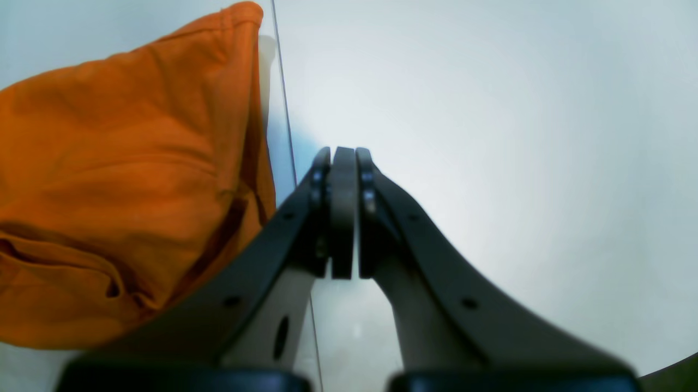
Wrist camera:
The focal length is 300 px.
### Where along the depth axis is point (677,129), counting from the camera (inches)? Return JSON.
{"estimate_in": 7.2}

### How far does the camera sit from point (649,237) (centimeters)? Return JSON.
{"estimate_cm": 18.5}

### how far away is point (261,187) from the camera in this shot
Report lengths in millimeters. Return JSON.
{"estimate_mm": 164}

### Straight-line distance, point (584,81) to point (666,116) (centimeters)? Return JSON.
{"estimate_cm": 5.7}

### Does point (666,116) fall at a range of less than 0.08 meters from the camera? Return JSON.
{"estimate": false}

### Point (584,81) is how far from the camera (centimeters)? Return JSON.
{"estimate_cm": 18.0}

